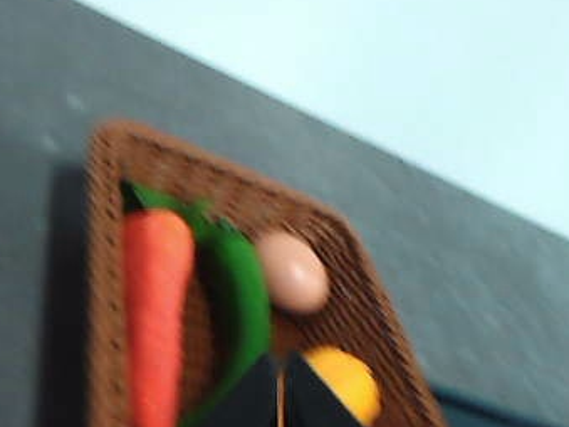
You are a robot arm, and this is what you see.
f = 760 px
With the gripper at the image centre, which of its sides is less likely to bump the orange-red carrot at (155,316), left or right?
right
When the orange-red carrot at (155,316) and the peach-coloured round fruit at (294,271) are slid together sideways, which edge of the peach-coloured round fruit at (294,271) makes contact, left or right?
left
